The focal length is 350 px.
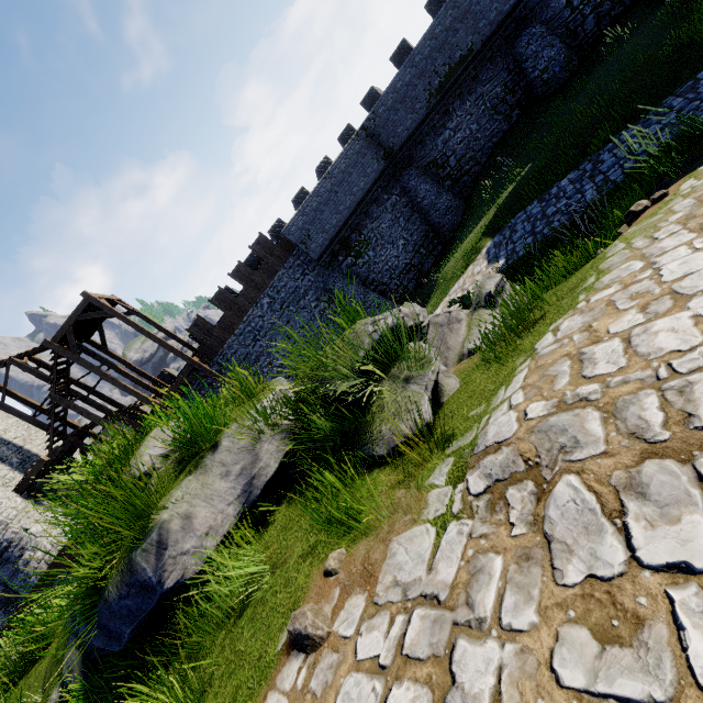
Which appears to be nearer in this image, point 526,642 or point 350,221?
point 526,642

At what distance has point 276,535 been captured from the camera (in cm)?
358

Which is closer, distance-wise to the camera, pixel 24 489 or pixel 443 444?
pixel 443 444

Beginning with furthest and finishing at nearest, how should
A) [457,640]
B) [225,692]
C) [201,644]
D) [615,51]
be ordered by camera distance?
1. [615,51]
2. [201,644]
3. [225,692]
4. [457,640]

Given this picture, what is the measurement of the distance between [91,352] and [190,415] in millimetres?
19824

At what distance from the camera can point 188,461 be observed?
13.8 ft

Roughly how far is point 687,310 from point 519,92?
75.5 ft

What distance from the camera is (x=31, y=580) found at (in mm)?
15555

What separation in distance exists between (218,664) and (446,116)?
975 inches

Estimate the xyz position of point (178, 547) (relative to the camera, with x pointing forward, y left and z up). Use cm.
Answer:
(337, 166, -188)

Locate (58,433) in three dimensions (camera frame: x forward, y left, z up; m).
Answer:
(18.98, 15.81, -4.42)

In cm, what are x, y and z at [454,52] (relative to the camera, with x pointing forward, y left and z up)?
(1819, -531, 1549)

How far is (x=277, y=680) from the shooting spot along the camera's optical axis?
217cm

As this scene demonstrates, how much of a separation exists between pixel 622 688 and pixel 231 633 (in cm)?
285

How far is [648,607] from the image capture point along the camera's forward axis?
3.95ft

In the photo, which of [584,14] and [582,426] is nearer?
[582,426]

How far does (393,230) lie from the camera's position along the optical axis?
23.0 m

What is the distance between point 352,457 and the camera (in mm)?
3582

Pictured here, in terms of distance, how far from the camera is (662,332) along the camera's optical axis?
205 cm

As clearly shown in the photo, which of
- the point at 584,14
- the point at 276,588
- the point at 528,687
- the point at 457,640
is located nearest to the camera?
the point at 528,687

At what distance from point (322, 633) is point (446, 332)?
4494mm

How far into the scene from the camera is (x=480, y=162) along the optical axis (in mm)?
21547

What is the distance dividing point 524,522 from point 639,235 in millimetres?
3357
